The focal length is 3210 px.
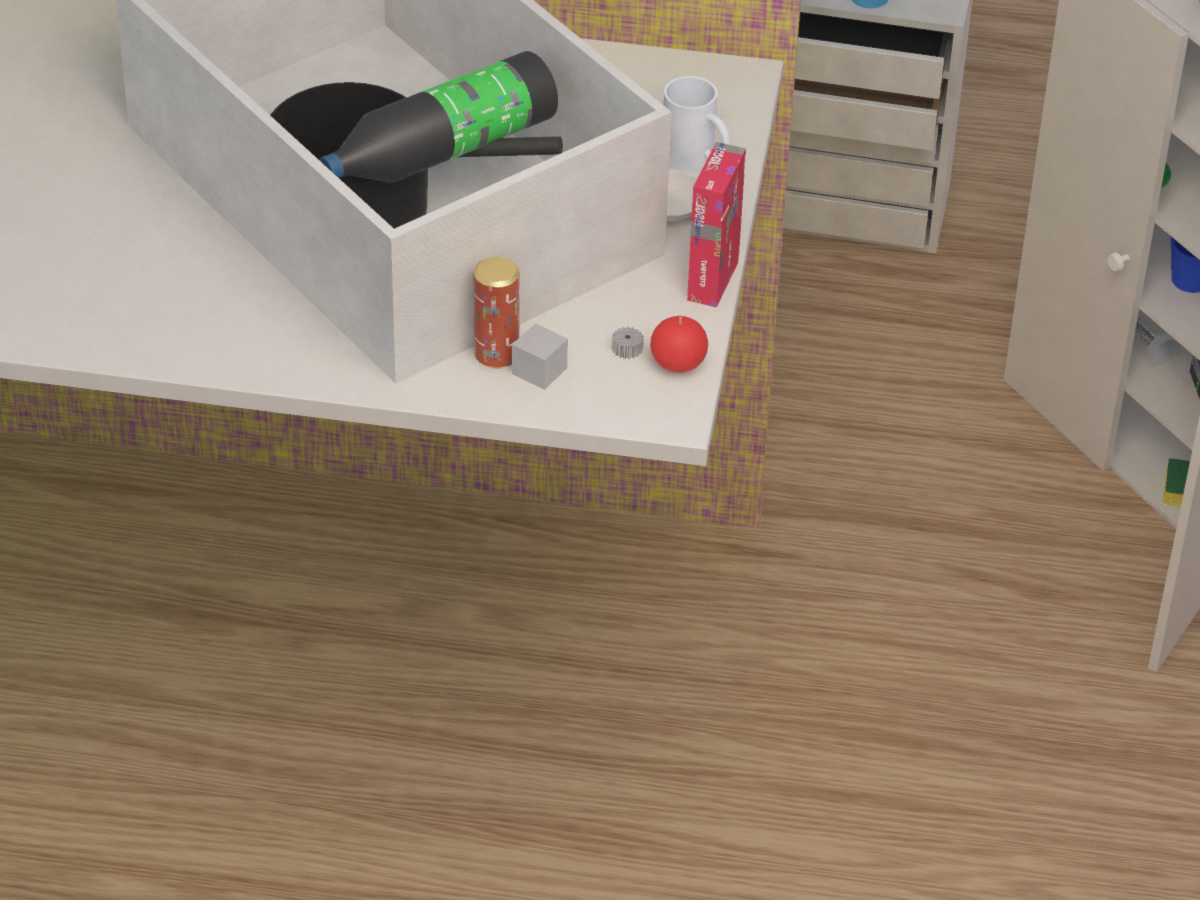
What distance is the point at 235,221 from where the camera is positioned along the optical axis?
3937 millimetres

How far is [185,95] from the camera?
12.803 feet

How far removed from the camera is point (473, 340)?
3.794 metres

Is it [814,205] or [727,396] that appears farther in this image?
[814,205]

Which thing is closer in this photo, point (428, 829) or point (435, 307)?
point (435, 307)

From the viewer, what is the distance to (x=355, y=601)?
480.1cm

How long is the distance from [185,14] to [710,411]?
872mm

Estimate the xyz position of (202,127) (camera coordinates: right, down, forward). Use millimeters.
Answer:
(-484, -392, 3900)

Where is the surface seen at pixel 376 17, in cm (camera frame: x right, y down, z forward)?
(-29.5, -57.2, 423.8)

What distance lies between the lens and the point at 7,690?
183.34 inches

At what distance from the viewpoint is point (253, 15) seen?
4.097 meters

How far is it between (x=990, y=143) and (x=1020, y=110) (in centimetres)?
11.5

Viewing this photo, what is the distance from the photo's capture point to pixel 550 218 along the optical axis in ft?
12.311

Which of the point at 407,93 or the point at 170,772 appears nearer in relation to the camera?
the point at 407,93

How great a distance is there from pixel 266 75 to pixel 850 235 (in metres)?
1.515

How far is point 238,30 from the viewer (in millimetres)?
4096

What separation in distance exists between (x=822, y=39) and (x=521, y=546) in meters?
0.998

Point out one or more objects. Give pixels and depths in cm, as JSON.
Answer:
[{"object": "bottle", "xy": [448, 120], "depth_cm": 380.6}, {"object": "mug", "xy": [692, 122], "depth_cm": 399.1}]
